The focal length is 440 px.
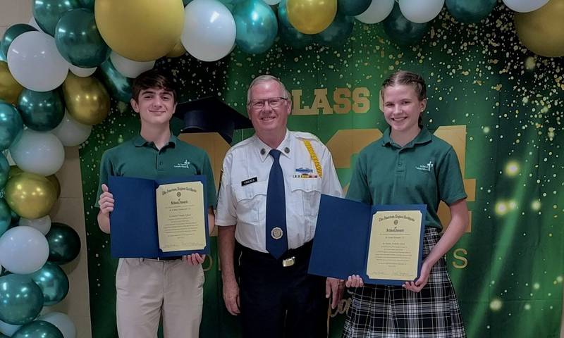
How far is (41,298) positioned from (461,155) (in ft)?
7.62

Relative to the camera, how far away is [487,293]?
2484 millimetres

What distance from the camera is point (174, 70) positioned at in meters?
2.48

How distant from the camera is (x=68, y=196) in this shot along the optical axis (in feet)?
8.73

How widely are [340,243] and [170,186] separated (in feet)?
2.43

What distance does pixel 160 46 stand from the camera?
1881 millimetres

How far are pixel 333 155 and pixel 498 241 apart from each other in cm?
103

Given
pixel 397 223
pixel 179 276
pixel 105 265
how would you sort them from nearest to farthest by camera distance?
pixel 397 223, pixel 179 276, pixel 105 265

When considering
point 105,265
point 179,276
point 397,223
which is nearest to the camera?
point 397,223

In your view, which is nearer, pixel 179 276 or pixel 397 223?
pixel 397 223

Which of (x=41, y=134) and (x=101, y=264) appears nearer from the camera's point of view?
(x=41, y=134)

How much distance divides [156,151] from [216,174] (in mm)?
651

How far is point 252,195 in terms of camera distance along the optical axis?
2037 mm

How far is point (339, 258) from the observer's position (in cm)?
177

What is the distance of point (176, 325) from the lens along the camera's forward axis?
80.3 inches

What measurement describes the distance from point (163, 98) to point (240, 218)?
652mm

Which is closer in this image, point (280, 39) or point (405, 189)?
point (405, 189)

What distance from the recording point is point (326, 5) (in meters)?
1.96

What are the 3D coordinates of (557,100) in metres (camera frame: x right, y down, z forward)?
(1.47, -0.37, 2.35)

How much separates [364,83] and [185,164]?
3.63 feet

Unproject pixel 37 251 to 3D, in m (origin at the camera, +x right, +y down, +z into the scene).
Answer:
(-1.20, 0.41, 2.17)

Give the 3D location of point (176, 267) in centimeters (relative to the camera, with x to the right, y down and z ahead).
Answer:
(-48, 45, 200)

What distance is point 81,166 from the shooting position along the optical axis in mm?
2611
